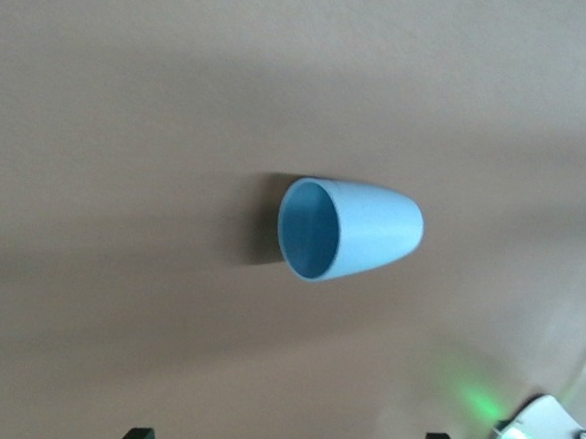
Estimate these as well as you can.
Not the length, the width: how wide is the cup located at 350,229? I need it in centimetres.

approx. 7.1 centimetres

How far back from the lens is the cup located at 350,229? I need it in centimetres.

approx. 32.5 centimetres

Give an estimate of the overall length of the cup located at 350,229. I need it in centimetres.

approx. 12.2 centimetres

